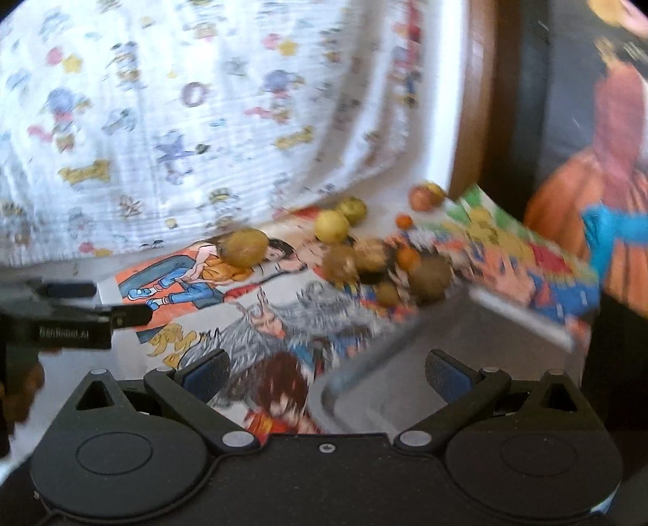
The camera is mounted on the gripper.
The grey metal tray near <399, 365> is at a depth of 27.9 cm.
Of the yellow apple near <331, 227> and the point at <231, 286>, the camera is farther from the yellow apple near <331, 227>.
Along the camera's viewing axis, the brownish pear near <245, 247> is 38.3 cm out.
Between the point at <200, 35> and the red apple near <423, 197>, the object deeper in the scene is the red apple near <423, 197>.
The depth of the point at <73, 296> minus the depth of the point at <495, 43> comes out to -24.3 cm.
